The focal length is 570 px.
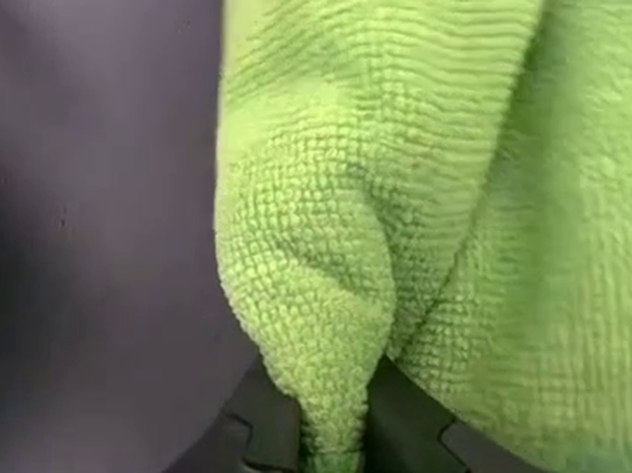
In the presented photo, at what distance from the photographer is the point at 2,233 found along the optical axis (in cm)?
16.1

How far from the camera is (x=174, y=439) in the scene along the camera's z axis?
0.399 ft

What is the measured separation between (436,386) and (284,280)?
0.120 ft

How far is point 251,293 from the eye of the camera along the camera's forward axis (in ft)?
0.29

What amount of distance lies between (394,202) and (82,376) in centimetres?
9.3

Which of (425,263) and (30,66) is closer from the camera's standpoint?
(425,263)

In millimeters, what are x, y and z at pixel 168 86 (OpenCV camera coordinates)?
(-38, -38, 144)

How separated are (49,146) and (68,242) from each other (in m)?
0.03

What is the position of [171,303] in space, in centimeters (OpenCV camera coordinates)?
(-3.4, 1.6, 13.0)

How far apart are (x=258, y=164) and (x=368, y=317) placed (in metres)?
0.03

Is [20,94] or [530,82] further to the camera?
[20,94]

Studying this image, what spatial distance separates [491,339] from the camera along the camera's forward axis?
0.331 feet

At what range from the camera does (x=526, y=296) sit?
0.329 ft

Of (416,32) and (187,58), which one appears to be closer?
(416,32)

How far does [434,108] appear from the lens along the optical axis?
0.10m

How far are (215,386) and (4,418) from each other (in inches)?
2.80

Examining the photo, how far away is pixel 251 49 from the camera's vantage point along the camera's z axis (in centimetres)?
10.5

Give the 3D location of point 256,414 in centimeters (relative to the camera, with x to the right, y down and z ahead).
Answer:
(-0.8, 2.4, 7.3)

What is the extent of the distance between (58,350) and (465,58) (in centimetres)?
11.9

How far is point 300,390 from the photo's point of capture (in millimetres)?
80

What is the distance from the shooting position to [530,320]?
99 millimetres
